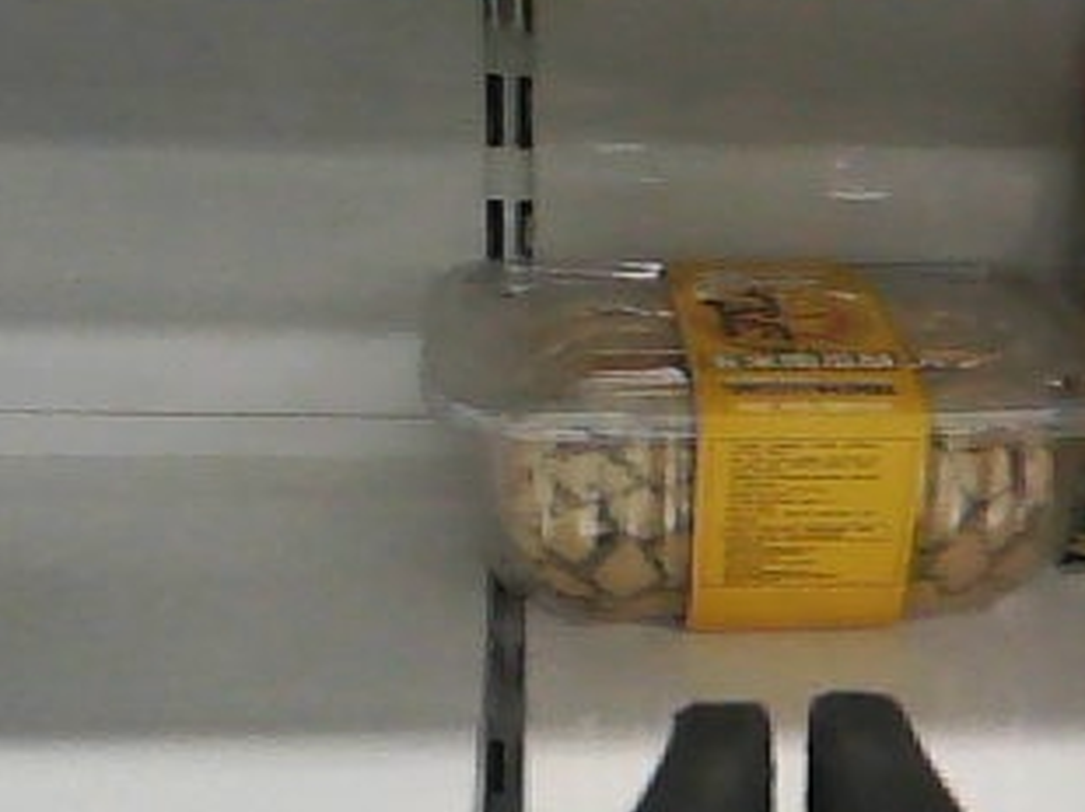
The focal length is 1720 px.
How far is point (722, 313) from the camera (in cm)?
60.1
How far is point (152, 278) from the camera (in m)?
0.66
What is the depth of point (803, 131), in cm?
66.7
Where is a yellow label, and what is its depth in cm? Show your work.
Pixel: (806, 383)
Edges: (701, 449), (928, 435)
Apparent span = √((928 - 701)² + (449 - 435)²) = 227 px
Physical span ≈ 7.2 cm
Distance = focal length · physical span / apparent span = 1720 · 7.2 / 227 = 54.6 cm
